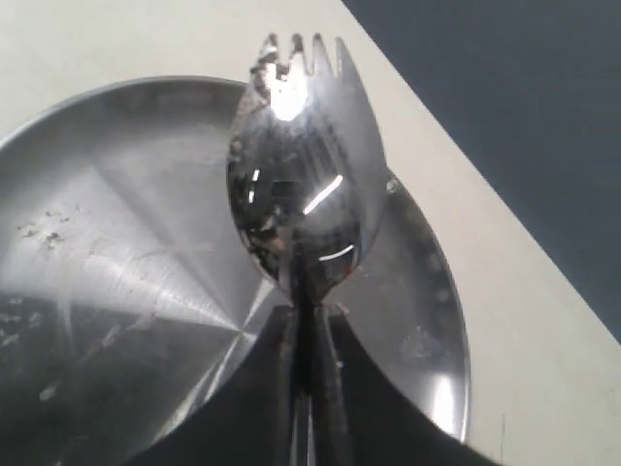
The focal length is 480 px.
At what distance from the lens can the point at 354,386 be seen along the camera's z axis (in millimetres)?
80

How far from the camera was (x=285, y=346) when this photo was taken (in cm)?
9.4

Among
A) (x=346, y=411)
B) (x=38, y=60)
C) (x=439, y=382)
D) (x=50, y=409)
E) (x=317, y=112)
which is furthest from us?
(x=439, y=382)

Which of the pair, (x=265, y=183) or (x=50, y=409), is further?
(x=50, y=409)

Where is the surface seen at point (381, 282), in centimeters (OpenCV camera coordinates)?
(4.0, 3.8, 26.2)

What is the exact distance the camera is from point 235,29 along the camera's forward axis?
0.275 metres

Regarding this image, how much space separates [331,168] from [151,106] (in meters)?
0.149

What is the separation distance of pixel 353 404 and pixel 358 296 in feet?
0.594

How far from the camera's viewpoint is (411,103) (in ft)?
1.064

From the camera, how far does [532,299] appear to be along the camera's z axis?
0.320m

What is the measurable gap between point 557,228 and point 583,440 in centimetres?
13.6

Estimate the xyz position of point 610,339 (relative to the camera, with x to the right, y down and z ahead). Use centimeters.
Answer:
(21.6, 8.9, 34.6)

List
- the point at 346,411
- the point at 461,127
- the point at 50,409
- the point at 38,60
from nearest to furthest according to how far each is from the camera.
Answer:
the point at 346,411
the point at 50,409
the point at 38,60
the point at 461,127

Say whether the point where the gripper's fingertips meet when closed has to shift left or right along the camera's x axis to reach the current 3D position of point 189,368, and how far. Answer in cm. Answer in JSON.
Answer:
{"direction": "left", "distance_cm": 5.1}

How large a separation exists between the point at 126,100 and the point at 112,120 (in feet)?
0.039

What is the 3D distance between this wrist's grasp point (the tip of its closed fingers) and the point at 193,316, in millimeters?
109

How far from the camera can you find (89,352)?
0.635 feet

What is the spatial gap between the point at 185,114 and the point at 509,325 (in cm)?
23.2

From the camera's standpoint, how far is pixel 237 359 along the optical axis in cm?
21.8

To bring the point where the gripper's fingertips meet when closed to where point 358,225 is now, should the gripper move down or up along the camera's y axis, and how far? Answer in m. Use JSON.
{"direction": "up", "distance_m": 0.029}

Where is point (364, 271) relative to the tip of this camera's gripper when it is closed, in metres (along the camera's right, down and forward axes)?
(0.031, -0.001, 0.140)

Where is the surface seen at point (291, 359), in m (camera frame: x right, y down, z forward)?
(-0.003, 0.027, 0.090)

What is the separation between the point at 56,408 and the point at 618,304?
1.152 feet

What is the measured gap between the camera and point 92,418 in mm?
187

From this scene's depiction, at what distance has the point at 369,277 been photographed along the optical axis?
0.853 feet

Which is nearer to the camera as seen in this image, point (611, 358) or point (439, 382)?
point (439, 382)

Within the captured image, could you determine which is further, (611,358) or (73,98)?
(611,358)
